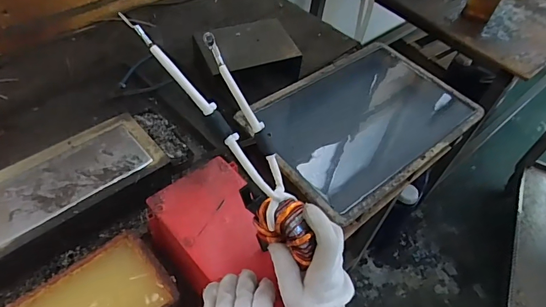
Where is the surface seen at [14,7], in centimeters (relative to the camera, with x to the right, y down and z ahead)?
(-57.7, -32.4, 89.1)

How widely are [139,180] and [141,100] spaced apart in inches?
10.62

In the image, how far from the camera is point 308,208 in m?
0.433

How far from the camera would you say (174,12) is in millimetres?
1103

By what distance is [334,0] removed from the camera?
1540 mm

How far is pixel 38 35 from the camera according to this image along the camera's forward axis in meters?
0.957

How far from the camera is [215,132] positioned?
2.678 feet

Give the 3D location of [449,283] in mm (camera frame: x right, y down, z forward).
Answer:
(661, 486, 1535)

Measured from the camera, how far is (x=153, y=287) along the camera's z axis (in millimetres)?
537

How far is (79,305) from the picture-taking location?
1.699ft

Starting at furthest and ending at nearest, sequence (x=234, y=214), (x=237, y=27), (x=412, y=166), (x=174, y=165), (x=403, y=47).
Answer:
(x=403, y=47) > (x=237, y=27) > (x=412, y=166) > (x=174, y=165) > (x=234, y=214)

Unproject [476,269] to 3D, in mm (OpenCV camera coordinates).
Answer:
(802, 460, 1617)

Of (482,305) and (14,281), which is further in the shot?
(482,305)

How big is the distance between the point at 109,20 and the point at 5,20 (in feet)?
0.733

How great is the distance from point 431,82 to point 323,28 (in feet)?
1.096

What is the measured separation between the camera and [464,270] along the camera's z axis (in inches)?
63.83

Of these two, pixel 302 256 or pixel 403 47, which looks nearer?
pixel 302 256

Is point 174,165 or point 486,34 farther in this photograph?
point 486,34

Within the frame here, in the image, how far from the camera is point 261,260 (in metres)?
0.524

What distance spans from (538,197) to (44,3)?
1.903m

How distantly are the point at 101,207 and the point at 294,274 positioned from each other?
0.357 meters

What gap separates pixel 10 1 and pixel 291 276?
2.878ft

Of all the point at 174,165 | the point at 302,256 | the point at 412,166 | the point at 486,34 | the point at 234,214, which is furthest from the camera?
the point at 486,34
